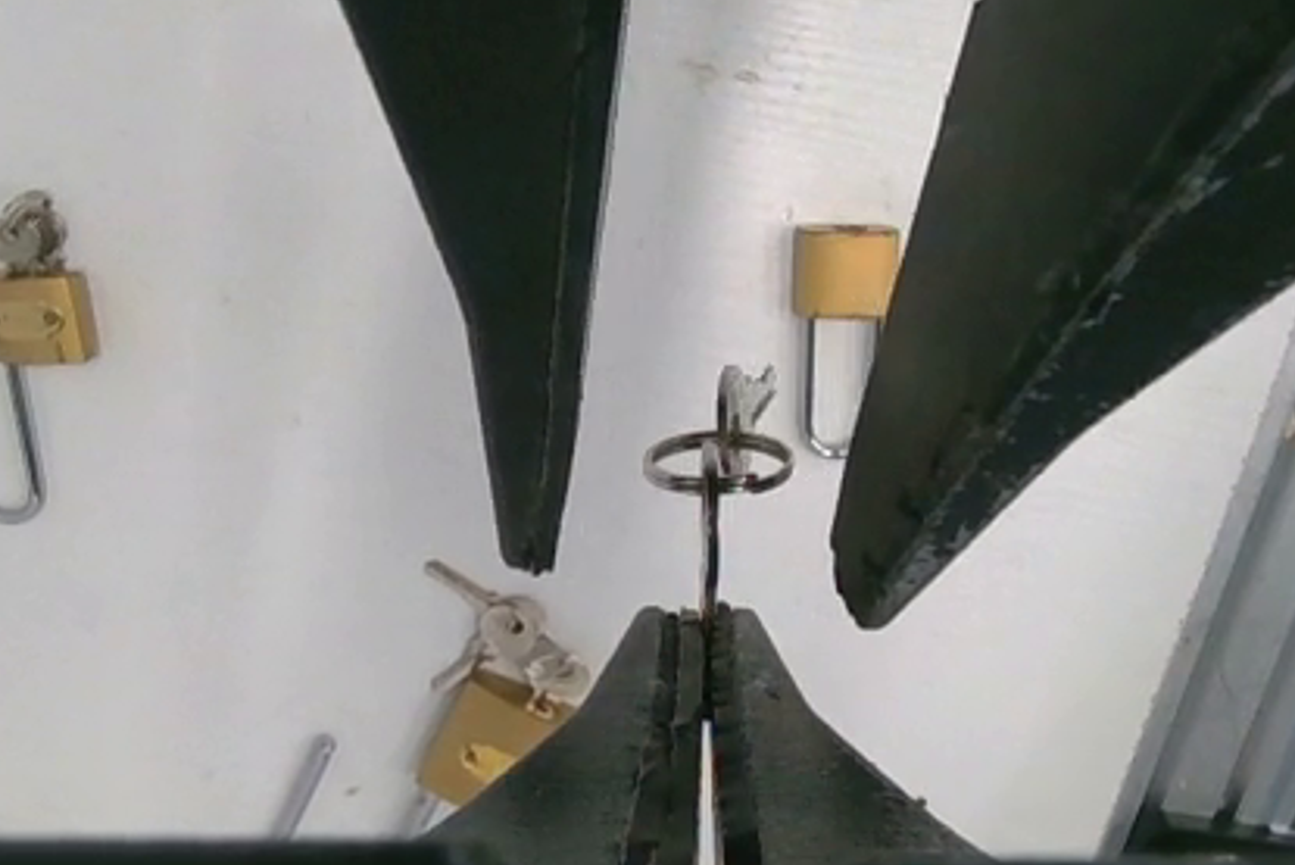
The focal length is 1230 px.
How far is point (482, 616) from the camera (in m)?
0.41
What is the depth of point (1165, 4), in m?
0.07
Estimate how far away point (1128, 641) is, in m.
0.42
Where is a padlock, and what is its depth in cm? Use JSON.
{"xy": [35, 316], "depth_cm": 35.1}
